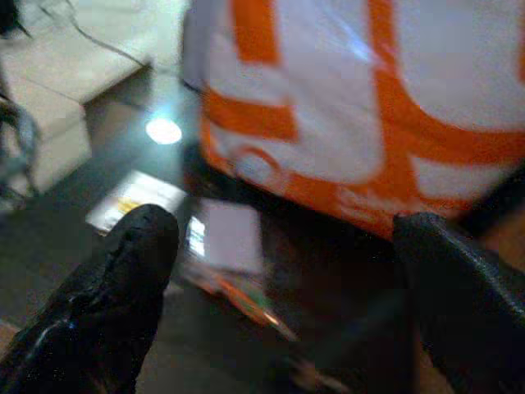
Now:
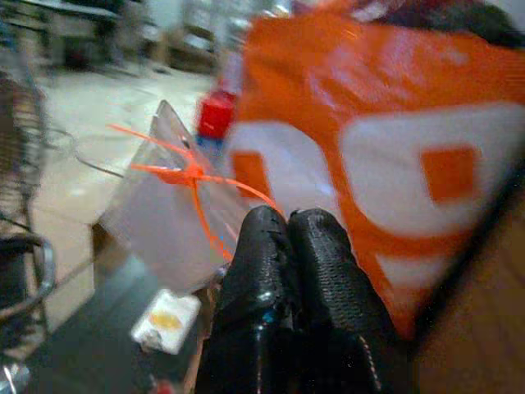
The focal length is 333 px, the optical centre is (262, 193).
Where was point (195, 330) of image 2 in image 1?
hidden
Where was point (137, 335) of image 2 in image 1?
[97, 221]
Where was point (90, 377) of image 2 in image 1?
[36, 262]
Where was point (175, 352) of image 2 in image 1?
hidden
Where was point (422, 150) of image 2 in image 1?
out of view
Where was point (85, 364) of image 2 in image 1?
[32, 248]
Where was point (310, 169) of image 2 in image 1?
[340, 17]
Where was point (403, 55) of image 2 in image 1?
out of view
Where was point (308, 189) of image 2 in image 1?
[333, 49]
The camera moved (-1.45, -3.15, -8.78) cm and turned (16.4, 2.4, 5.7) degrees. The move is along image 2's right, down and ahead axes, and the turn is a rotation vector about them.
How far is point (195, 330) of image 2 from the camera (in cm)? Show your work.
Match in image 1: hidden, so can't triangulate
Depth by eye ≈ 37.0 cm
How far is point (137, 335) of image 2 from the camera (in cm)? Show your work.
Match in image 1: (97, 221)
Lens distortion: small
Without the rotation = (97, 221) rotated by (-16.4, -2.4, -5.7) degrees = (74, 343)
Disparity in x = 74 − 137 = -63 px
Pixels from centre = 74 − 262 = -188 px
Depth = (focal length × move right − pixels from centre × move ahead) / disparity = (333 × (-1.45) − (-188) × (-8.78)) / (-63) = (-482.85 − 1650.64) / (-63) = -2133.49 / (-63) = 33.9 cm
